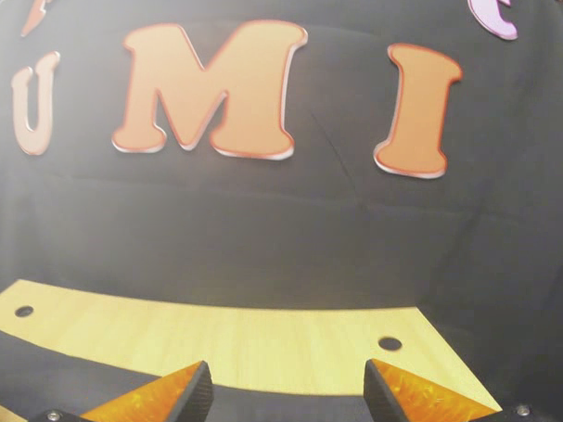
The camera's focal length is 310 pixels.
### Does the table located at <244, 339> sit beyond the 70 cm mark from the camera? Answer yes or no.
no

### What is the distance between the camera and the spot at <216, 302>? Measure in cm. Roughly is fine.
The image puts the spot at <216, 302> at a depth of 67 cm.

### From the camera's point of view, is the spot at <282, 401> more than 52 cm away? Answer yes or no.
no

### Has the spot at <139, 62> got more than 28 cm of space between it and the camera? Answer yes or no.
yes

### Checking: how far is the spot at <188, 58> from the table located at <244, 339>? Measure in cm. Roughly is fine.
A string stretched from the spot at <188, 58> to the table located at <244, 339> would measure 64 cm.

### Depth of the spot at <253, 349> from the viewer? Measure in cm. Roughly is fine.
The spot at <253, 349> is at a depth of 51 cm.

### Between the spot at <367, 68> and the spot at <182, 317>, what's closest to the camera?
Looking at the spot at <367, 68> and the spot at <182, 317>, what sits nearer the lens is the spot at <367, 68>.

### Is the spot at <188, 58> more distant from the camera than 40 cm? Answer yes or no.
yes

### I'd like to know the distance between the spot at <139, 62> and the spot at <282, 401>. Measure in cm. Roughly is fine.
As the crow flies, the spot at <139, 62> to the spot at <282, 401> is 73 cm.

